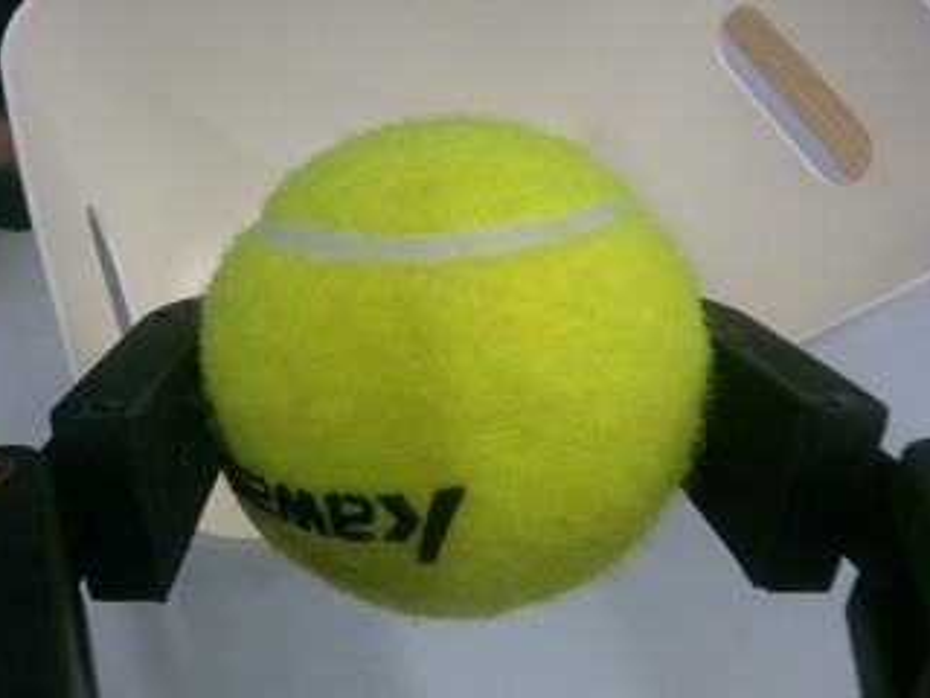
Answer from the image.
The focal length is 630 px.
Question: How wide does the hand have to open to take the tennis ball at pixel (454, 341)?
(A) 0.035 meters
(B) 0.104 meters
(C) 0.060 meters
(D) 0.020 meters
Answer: C

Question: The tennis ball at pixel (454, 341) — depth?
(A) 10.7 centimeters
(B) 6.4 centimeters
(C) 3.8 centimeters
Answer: B

